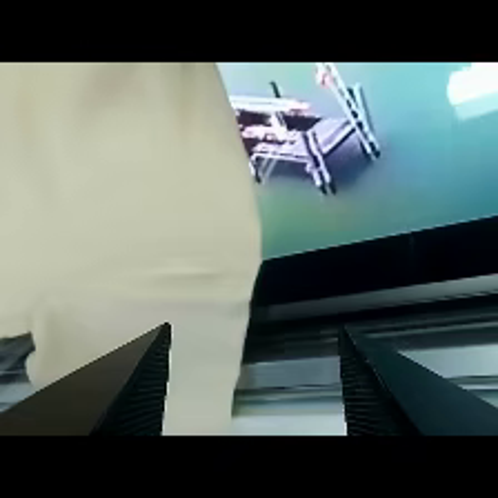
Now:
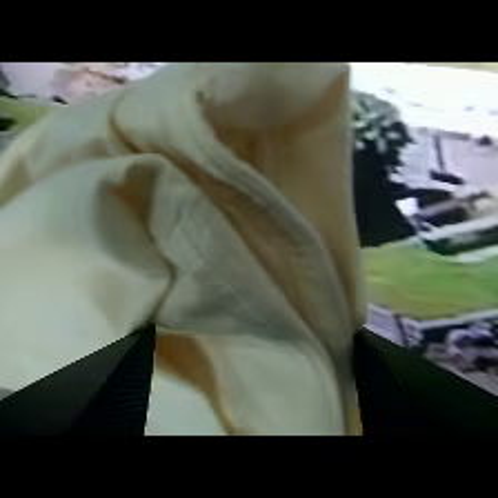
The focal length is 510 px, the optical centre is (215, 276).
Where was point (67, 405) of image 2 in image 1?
on the gripper
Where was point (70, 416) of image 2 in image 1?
on the gripper
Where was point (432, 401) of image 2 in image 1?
on the gripper
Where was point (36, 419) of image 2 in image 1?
on the gripper
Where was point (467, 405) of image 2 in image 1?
on the gripper
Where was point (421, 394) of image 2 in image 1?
on the gripper
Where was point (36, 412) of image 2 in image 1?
on the gripper
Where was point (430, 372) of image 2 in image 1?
on the gripper
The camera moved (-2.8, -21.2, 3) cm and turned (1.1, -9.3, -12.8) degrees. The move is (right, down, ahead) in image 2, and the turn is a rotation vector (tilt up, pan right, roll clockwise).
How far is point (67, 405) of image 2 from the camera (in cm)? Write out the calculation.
Match in image 1: it moves with the camera, so can't triangulate
Depth: about 12.0 cm
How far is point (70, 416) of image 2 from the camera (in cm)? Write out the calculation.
Match in image 1: it moves with the camera, so can't triangulate
Depth: about 11.9 cm
